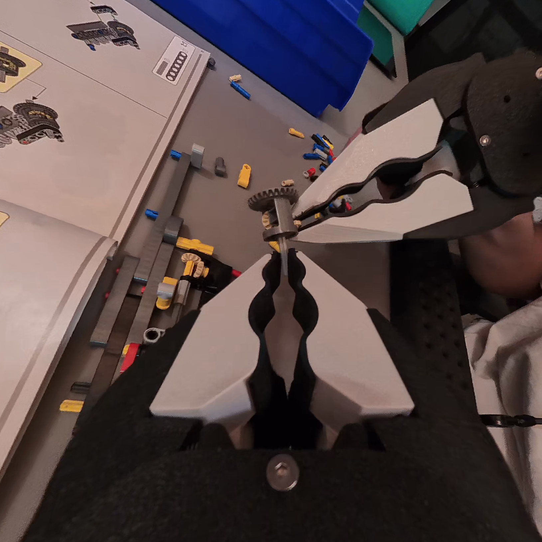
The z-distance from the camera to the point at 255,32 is 12 in.
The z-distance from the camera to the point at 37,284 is 5 in.
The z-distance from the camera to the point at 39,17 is 9 in.
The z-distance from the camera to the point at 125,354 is 5 in.
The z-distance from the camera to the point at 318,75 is 13 in.
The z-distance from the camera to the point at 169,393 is 3 in.
